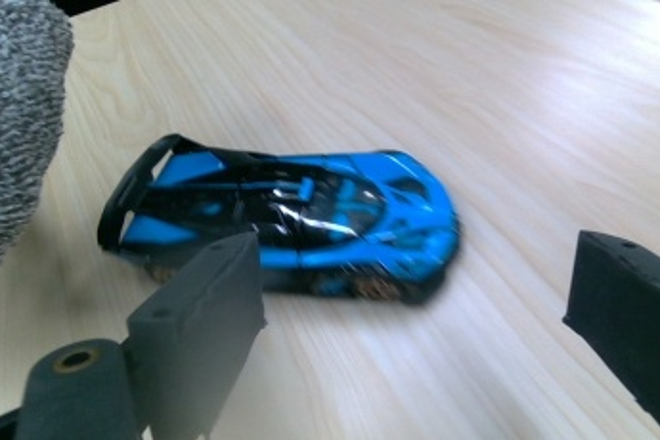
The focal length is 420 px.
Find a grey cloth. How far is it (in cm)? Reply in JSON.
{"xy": [23, 41], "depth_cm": 11.4}
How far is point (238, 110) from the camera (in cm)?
26.7
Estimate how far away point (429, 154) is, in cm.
22.4
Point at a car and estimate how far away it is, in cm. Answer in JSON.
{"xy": [349, 213], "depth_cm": 17.2}
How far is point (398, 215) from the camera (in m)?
0.17
